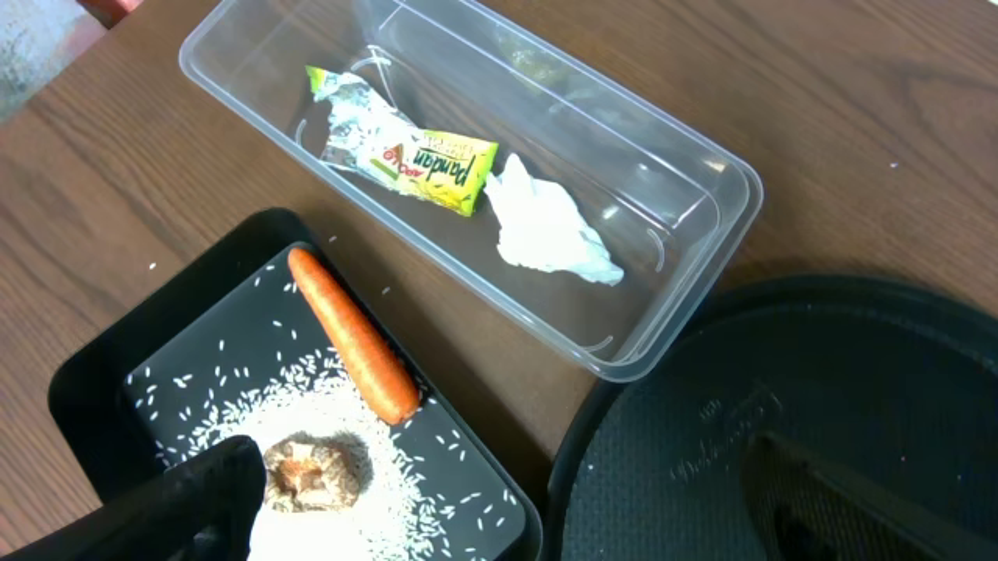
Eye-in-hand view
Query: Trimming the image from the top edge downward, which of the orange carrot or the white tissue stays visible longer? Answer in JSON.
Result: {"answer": "the orange carrot"}
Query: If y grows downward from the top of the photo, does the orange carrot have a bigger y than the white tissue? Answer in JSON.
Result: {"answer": "yes"}
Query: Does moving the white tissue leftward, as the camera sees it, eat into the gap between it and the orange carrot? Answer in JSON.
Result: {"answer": "yes"}
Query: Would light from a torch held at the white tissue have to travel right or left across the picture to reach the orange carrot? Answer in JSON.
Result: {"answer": "left"}
